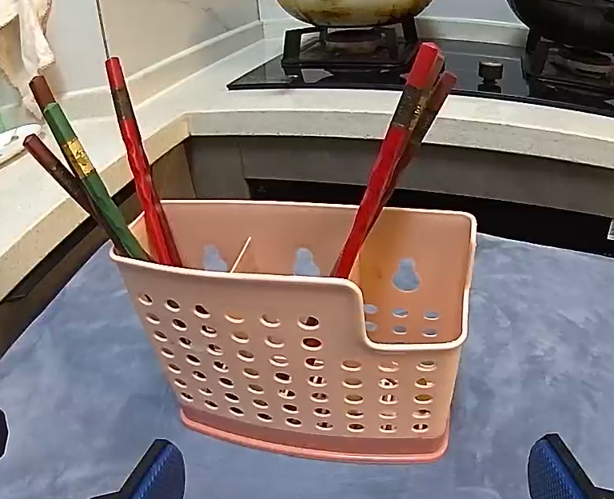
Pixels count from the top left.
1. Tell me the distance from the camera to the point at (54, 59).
76.7 cm
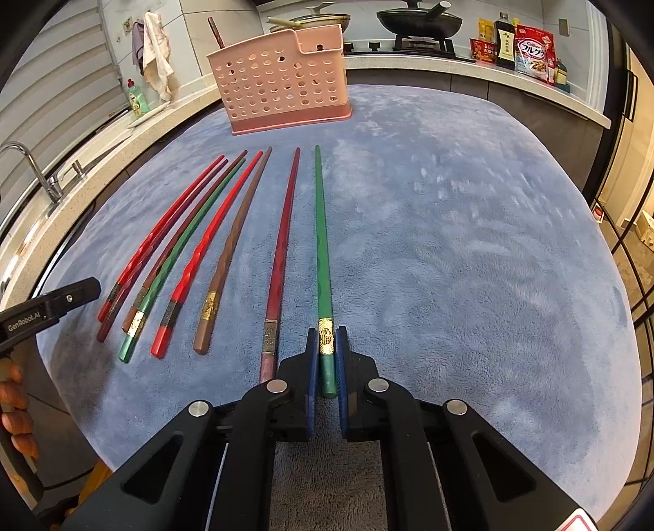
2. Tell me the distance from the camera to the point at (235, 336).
13.2 cm
